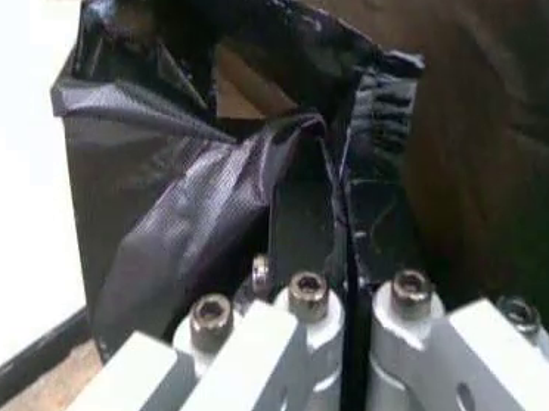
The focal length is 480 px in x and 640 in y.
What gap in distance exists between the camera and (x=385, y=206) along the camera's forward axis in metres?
0.116

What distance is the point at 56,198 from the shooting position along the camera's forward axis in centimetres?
58.1

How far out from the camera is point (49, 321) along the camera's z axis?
67.0cm

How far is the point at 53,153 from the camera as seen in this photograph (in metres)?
0.550

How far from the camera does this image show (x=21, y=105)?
504 millimetres

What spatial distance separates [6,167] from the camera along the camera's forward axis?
527 millimetres

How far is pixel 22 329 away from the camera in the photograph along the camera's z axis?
649 millimetres

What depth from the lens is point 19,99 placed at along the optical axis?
0.500m

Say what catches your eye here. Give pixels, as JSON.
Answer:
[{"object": "black film", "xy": [188, 178]}]
